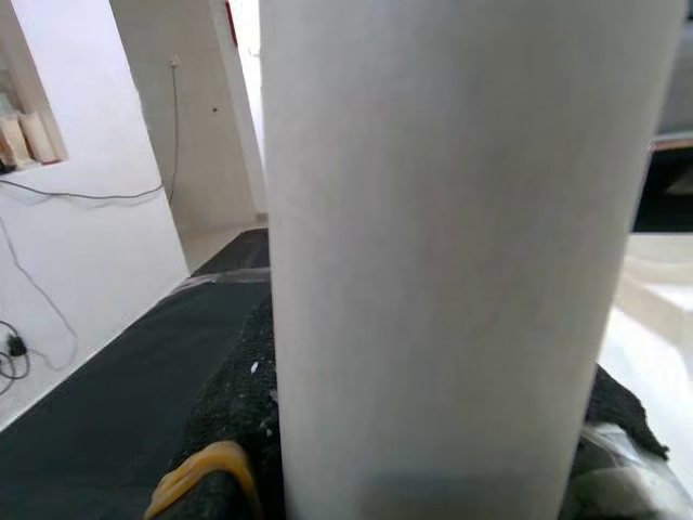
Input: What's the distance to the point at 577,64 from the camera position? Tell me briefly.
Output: That's 0.042 m.
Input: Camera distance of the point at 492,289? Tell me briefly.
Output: Roughly 0.049 m.
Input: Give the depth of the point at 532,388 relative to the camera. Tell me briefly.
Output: 0.054 m, roughly.
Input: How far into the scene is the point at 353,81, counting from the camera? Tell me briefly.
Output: 0.045 m.
